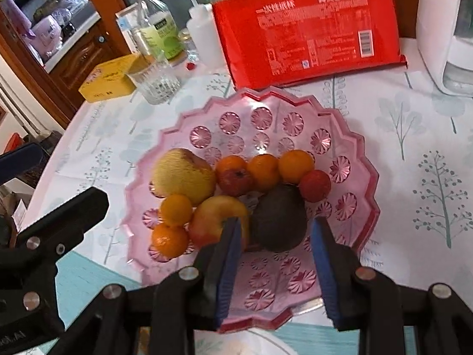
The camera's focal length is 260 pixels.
Input: which is tinier in reality, the small orange seen at (176, 208) or the dark avocado?
Output: The small orange.
Input: To bring the small orange seen at (176, 208) to the dark avocado, is the motion to the right or to the left in the image?
Output: Right.
